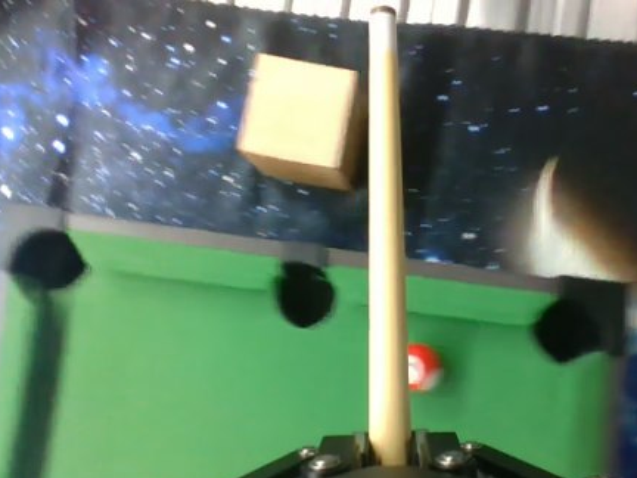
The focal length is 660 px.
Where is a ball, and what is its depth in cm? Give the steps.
Pixel: (420, 354)
Endpoints: (426, 345), (426, 390)
Size in the image = 390 - 345 = 45 px
Real size ≈ 2.4 cm
Depth = focal length * real size / size in the image = 660 * 2.4 / 45 = 35.2 cm
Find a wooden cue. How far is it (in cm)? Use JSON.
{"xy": [388, 433], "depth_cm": 16.4}
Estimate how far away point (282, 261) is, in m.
0.360
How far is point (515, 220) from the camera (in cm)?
42.5
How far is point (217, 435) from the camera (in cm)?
36.7
